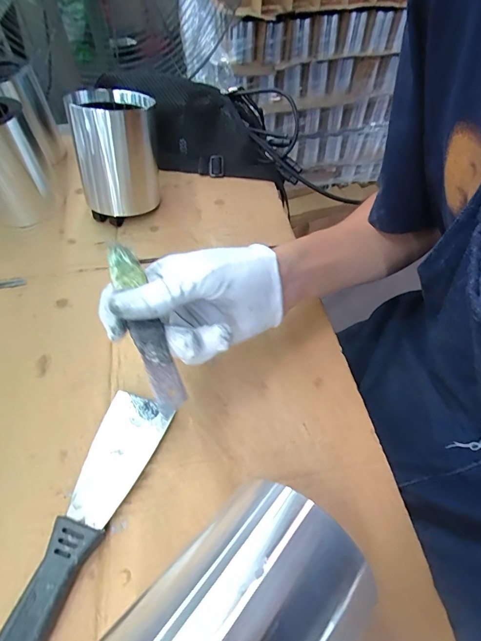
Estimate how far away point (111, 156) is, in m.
0.368
